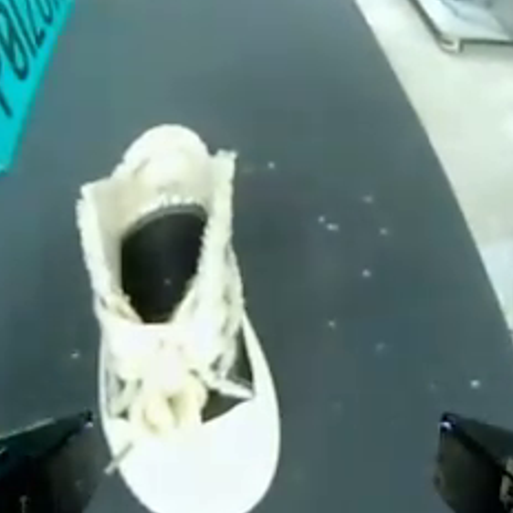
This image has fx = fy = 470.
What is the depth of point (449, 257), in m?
0.310
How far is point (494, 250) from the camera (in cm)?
104.5
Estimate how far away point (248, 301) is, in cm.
30.7
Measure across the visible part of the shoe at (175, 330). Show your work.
Physical size ≈ 7.4 cm
Edge pixels: (101, 344), (247, 318)
Size in pixels = √((247 − 101)² + (344 − 318)²) = 148 px
